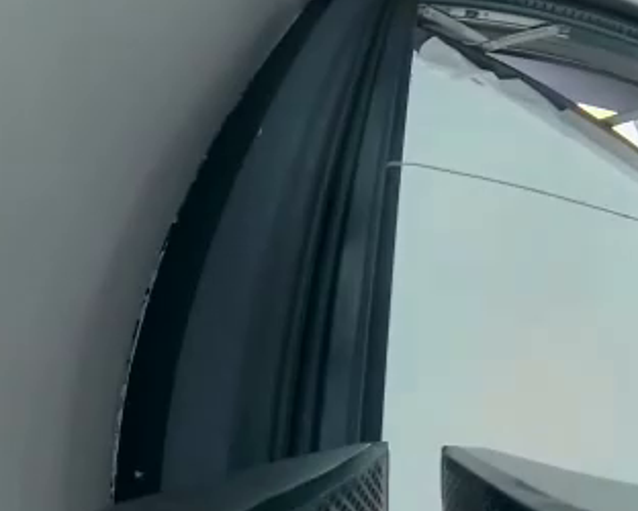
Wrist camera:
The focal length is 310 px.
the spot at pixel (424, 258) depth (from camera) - 31 cm.
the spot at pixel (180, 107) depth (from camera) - 25 cm.
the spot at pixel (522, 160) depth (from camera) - 40 cm.
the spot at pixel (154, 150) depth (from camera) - 23 cm.
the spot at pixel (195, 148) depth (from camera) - 26 cm.
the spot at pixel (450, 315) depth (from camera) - 28 cm.
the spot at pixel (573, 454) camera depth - 21 cm.
